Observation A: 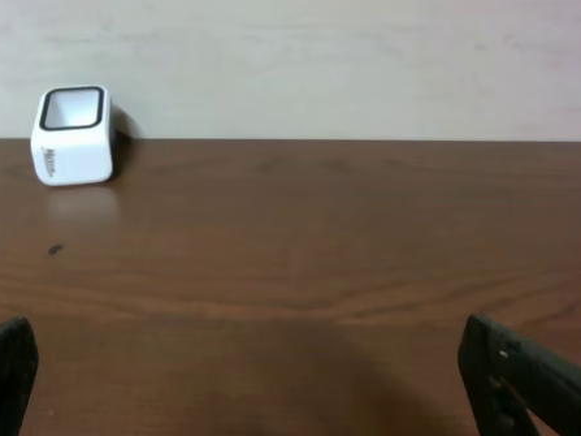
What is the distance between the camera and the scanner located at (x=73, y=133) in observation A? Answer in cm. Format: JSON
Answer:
{"answer_cm": 48.1}
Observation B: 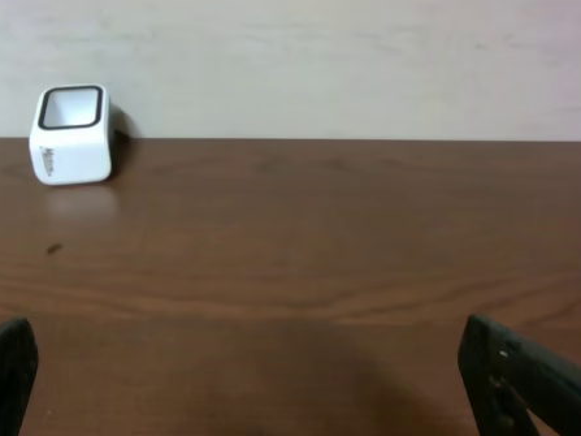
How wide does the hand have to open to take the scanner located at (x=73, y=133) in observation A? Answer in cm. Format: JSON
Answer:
{"answer_cm": 9.1}
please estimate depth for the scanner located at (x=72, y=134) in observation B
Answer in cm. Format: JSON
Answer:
{"answer_cm": 47.9}
